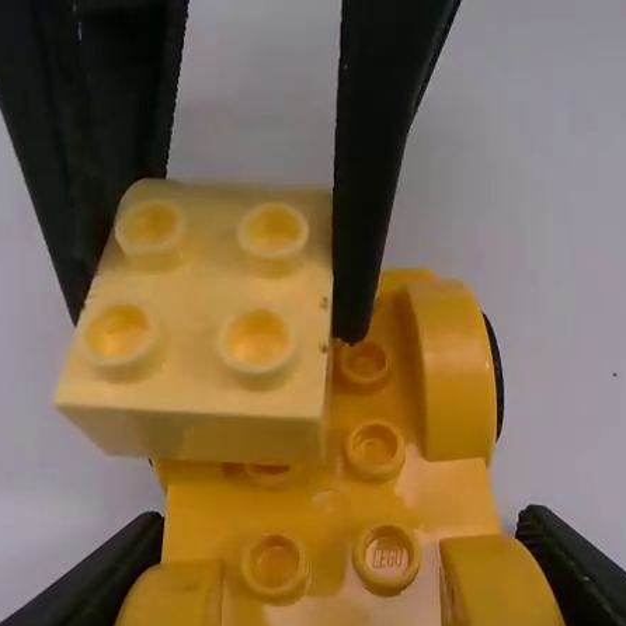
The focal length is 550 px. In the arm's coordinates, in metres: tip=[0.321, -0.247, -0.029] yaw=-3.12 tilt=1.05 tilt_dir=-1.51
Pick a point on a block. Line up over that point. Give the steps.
Block: at (198, 354)
Going straight down, the gripper lands at: (343, 541)
Gap right in the picture ≈ -0.015 m
Gap up in the picture ≈ 0.013 m
Picture right, in the arm's axes = (cos(yaw), sin(yaw)) = (cos(-3.12), sin(-3.12)) = (-1.000, -0.022)
Picture up, in the arm's axes = (-sin(yaw), cos(yaw)) = (0.022, -1.000)
Move = gap right · picture right + gap up · picture up = -0.015 · (-1.000, -0.022) + 0.013 · (0.022, -1.000) = (0.015, -0.013) m
Target = tip + move = (0.321, -0.247) + (0.015, -0.013) = (0.336, -0.260) m
Distance to move = √(0.015² + (-0.013)²) = 0.01985 m
Lined up already (within 0.02 m)? 0.01985 < 0.02, so yes
